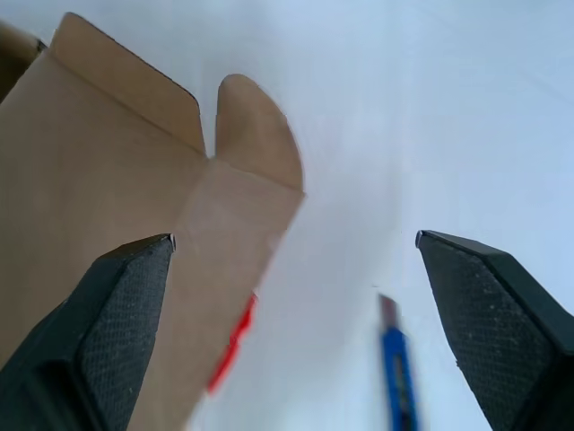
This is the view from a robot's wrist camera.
dist the spot at (398, 394) to the spot at (526, 336) (m):
0.13
camera depth of the spot at (526, 336) (m):
0.06
the spot at (124, 392) camera depth (m):
0.07
depth diff the spot at (239, 186) - the spot at (398, 394) (m):
0.03
estimated depth of the spot at (125, 299) (m):
0.07
the spot at (63, 304)–the spot at (125, 299) distance (m):
0.01
the spot at (63, 304) depth (m):
0.06
the spot at (460, 273) distance to camera (m):
0.08
